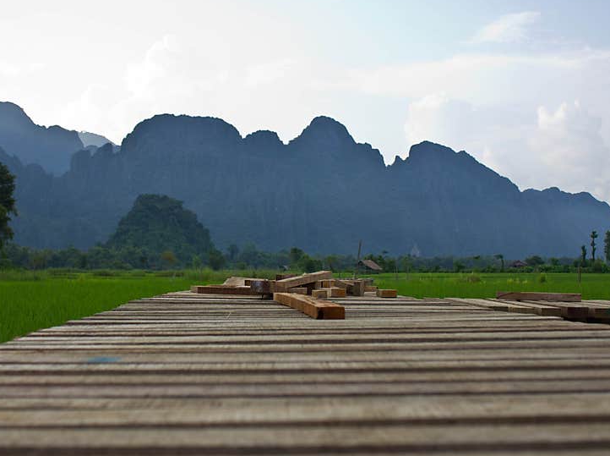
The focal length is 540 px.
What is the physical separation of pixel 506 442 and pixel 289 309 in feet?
11.3

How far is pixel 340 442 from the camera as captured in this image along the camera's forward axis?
1.05 meters

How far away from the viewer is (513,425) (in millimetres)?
1161

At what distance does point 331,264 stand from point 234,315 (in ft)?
101

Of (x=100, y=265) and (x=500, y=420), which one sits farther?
(x=100, y=265)

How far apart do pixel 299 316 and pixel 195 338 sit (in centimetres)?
135

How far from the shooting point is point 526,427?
1.14 meters

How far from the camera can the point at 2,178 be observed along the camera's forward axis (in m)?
45.4

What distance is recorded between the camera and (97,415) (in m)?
1.17

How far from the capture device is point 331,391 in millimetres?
1431

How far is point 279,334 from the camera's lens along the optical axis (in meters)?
2.58

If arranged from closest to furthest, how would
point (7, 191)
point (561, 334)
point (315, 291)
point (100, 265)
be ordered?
point (561, 334) < point (315, 291) < point (7, 191) < point (100, 265)

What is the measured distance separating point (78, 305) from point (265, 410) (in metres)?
5.93

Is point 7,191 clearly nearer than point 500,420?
No

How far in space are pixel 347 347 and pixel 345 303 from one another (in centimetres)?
289

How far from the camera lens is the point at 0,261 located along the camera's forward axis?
40.8 meters

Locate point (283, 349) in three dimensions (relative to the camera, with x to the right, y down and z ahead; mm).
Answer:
(-86, 481, 2127)

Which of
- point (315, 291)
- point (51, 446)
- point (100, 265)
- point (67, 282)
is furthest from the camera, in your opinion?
point (100, 265)

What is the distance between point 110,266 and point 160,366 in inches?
2812

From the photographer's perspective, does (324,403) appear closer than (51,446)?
No

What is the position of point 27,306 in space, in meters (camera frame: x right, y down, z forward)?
(-3.23, 0.92, 6.16)

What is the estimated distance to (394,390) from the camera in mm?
1449

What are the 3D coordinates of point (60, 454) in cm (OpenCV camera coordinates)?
(-45, 42, 98)
